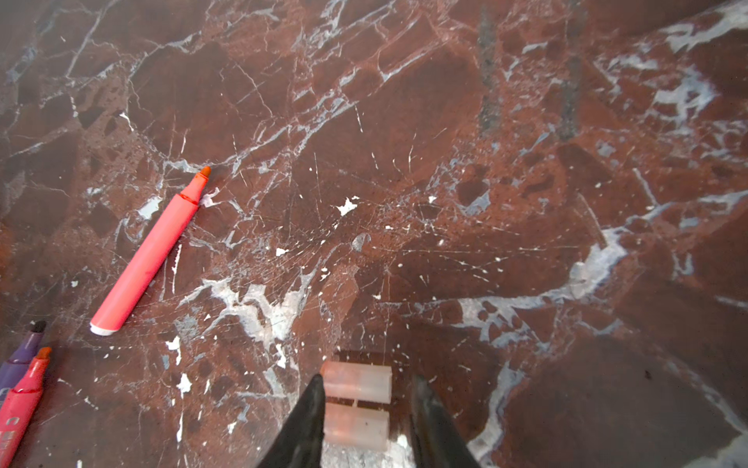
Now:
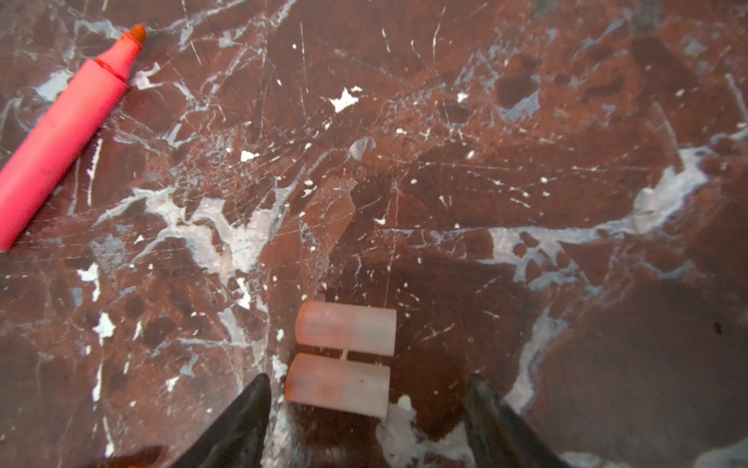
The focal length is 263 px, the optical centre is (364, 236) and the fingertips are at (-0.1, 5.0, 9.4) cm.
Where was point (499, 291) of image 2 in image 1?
[470, 349]
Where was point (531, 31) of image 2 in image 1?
[480, 146]
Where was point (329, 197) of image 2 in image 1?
[339, 280]
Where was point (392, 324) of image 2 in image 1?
[388, 378]
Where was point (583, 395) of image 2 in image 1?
[541, 432]
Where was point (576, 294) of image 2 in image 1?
[530, 349]
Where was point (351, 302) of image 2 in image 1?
[358, 361]
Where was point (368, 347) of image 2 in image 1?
[371, 396]
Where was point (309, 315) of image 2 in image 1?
[328, 372]
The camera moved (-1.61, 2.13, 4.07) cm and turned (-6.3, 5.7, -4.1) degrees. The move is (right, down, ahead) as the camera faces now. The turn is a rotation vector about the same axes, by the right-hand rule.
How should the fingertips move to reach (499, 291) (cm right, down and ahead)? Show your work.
In image 1: (470, 349)
Lens distortion: small
Corrected for the turn = (470, 349) rotated by (6.3, -5.7, 4.1) degrees = (430, 319)
Parallax in x = 430 - 499 = -69 px
Pixels from centre = 430 - 364 = 66 px
Depth = (focal length * move right - pixels from centre * move ahead) / parallax = (263 * (-1.61) - 66 * 4.07) / (-69) = (-423.43 - 268.62) / (-69) = -692.05 / (-69) = 10.0 cm
Right of the camera = (x - centre x) * depth / focal length = (499 - 364) * 10.0 / 263 = 5.1 cm
Down from the camera = (y - centre y) * depth / focal length = (291 - 236) * 10.0 / 263 = 2.1 cm
From the fingertips = (right, down, depth) - fingertips = (5.1, 2.1, 10.0) - (-0.1, 5.0, 9.4) = (5.2, -2.9, 0.6) cm
Would the fingertips close on that exact spot? no
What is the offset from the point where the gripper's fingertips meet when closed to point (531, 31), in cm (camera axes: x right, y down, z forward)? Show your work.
In image 1: (480, 146)
Lens distortion: small
Corrected for the turn = (480, 146) rotated by (6.3, -5.7, 4.1) degrees = (461, 124)
Parallax in y = 124 - 31 = 93 px
Pixels from centre = 124 - 236 = -112 px
Depth = (focal length * move down - pixels from centre * move ahead) / parallax = (263 * 2.13 - (-112) * 4.07) / 93 = (560.19 - (-455.84)) / 93 = 1016.03 / 93 = 10.9 cm
Right of the camera: about 6.9 cm
Down from the camera: about -7.9 cm
From the fingertips = (right, down, depth) - fingertips = (6.9, -7.9, 10.9) - (-0.1, 5.0, 9.4) = (7.0, -12.9, 1.5) cm
Would the fingertips close on that exact spot? no
